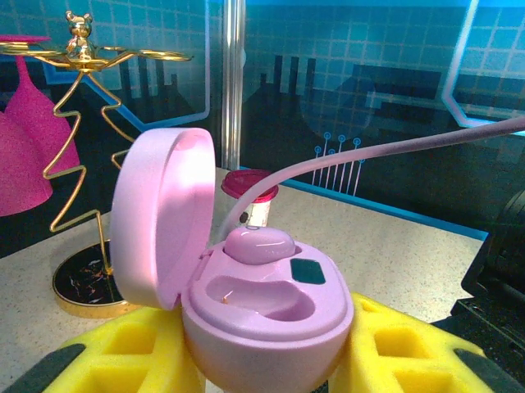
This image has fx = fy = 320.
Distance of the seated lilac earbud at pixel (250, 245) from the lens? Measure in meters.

Looks like 0.088 meters.

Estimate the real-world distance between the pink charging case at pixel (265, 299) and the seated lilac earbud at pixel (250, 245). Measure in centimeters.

Close to 1.8 centimeters.

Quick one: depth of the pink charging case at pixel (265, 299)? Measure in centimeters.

Roughly 7.4 centimeters.

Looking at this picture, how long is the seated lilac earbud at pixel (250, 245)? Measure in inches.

Somewhere around 0.8 inches.

